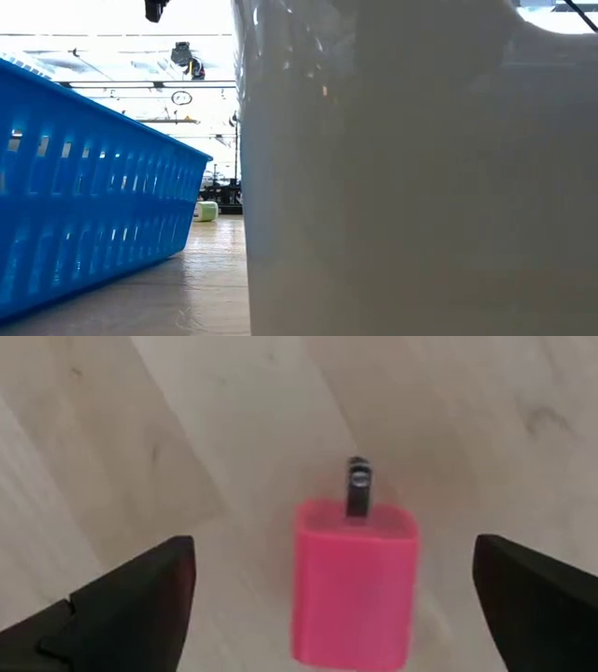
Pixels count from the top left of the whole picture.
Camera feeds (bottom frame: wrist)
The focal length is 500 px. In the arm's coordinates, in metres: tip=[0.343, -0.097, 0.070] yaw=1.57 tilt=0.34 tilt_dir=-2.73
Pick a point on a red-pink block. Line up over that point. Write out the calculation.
Red-pink block: pixel (355, 585)
Spot straight below the gripper: (335, 538)
Error right in the picture ≈ 0.005 m
Error up in the picture ≈ -0.012 m
Picture right, in the arm's axes = (cos(yaw), sin(yaw)) = (cos(1.57), sin(1.57)) = (0.001, 1.000)
Picture up, in the arm's axes = (-sin(yaw), cos(yaw)) = (-1.000, 0.001)
Move = error right × picture right + error up × picture up = 0.005 × (0.001, 1.000) + (-0.012) × (-1.000, 0.001) = (0.012, 0.005) m
New position = tip + move = (0.343, -0.097) + (0.012, 0.005) = (0.355, -0.092) m
Length of the move = √(0.012² + 0.005²) = 0.013 m
Lined up already (within 0.02 m)? 0.013 < 0.02, so yes
